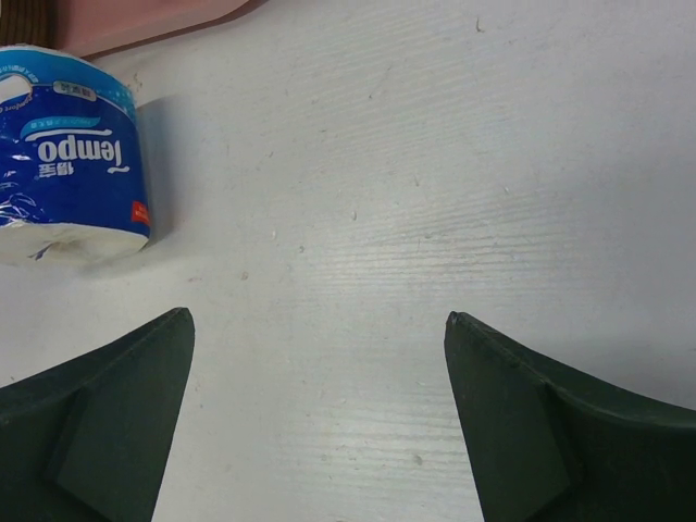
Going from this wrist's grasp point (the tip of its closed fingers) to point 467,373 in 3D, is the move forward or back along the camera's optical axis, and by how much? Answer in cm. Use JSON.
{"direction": "back", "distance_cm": 2.1}

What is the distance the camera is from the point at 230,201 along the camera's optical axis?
30.4 cm

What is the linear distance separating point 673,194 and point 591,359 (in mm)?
78

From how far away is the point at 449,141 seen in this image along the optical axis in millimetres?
247

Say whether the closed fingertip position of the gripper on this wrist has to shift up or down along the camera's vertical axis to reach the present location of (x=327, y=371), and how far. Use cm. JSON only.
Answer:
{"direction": "down", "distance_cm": 4.4}

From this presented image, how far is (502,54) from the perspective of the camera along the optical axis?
239 millimetres

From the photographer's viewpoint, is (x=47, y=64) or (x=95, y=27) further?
(x=95, y=27)

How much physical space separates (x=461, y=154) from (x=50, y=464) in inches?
8.63

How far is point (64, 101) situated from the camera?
269mm

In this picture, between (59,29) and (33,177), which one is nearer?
(33,177)

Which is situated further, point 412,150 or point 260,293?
point 260,293

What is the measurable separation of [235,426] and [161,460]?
6.90 inches

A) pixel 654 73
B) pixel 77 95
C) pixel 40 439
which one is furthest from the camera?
pixel 77 95

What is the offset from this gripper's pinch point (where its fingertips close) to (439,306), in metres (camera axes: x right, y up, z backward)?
(0.056, -0.005, -0.092)

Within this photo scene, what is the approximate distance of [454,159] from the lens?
0.804ft

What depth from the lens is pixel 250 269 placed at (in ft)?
0.960

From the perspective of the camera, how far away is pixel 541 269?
22.3 cm

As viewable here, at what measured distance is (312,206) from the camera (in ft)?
0.911

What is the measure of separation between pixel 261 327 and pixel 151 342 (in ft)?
0.575

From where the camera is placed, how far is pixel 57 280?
14.70 inches

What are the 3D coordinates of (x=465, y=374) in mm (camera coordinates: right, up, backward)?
(32, -31, -129)

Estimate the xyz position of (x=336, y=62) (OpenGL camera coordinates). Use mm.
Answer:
(-7, 118, -280)

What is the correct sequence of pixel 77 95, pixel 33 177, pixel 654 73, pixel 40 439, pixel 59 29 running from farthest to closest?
1. pixel 59 29
2. pixel 77 95
3. pixel 33 177
4. pixel 654 73
5. pixel 40 439

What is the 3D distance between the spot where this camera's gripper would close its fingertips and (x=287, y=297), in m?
0.133

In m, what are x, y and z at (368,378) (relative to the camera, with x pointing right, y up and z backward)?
(0.011, -0.063, -0.254)

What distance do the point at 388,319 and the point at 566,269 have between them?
0.292 ft

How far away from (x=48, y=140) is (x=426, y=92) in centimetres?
21.3
